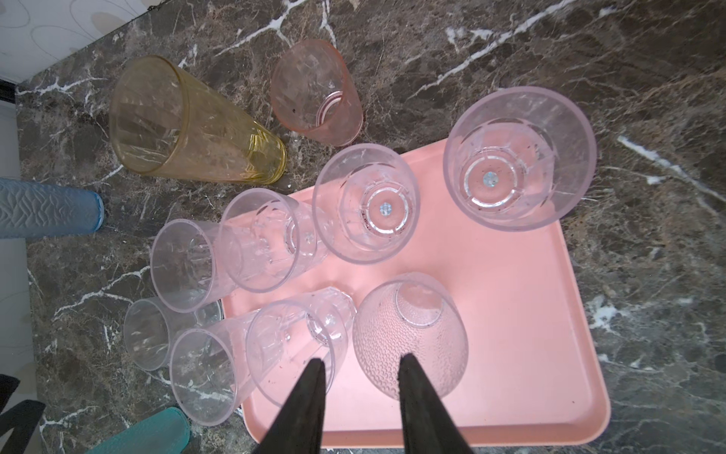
**Of the spot at pixel <73, 268> and the spot at pixel <461, 219>, which lies nearer to the camera?
a) the spot at pixel <73, 268>
b) the spot at pixel <461, 219>**
b)

**depth of the spot at pixel <292, 128>
a) 9 inches
b) 13 inches
c) 6 inches
d) 18 inches**
a)

**What's the camera depth reading for the spot at pixel <566, 204>?
a) 6 inches
b) 3 inches
c) 11 inches**
a)

